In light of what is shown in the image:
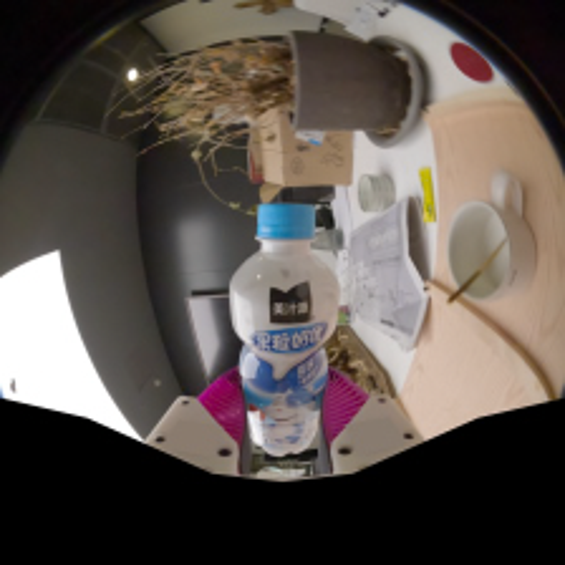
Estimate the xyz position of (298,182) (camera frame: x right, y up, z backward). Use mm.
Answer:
(45, 294, -614)

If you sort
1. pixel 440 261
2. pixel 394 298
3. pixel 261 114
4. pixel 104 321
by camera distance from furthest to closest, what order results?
pixel 104 321
pixel 394 298
pixel 261 114
pixel 440 261

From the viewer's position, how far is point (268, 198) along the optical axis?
2.213 ft

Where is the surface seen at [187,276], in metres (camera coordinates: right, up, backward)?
(-1.156, 0.061, -2.486)

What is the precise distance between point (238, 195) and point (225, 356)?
1.995m

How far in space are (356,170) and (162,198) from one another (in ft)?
8.115

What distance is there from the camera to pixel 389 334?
0.427 meters

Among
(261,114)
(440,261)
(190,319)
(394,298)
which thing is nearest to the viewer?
(440,261)

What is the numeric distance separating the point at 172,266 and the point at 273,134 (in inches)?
92.38

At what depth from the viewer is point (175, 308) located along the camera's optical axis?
259.0 cm

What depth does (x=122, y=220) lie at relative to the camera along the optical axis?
196.0 centimetres

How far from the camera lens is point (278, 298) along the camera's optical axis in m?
0.091

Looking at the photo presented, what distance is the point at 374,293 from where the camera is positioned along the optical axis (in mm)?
521

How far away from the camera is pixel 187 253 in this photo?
2418mm

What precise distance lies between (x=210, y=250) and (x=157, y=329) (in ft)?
4.487

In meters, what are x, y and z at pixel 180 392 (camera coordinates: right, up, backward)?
(-1.641, -1.759, -2.888)

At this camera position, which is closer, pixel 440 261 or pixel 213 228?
pixel 440 261

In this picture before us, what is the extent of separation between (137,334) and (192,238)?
52.78 inches

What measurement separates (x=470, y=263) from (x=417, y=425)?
1.090 ft

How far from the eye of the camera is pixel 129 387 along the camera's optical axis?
1.767 metres

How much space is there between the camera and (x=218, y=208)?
2300 mm

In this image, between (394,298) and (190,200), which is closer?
(394,298)

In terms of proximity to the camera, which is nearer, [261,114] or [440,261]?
[440,261]
